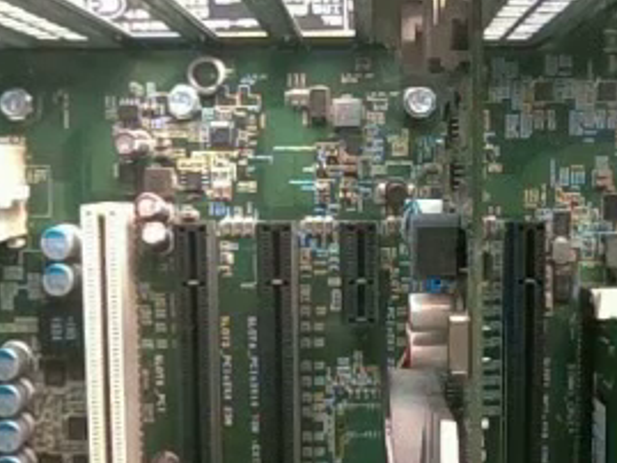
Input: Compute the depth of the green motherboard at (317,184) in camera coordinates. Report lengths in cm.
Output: I'd estimate 22.8 cm.
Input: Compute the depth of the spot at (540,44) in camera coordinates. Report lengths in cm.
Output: I'd estimate 21.5 cm.
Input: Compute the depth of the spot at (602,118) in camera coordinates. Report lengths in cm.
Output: I'd estimate 22.1 cm.
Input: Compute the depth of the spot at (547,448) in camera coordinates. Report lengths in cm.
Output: I'd estimate 22.6 cm.
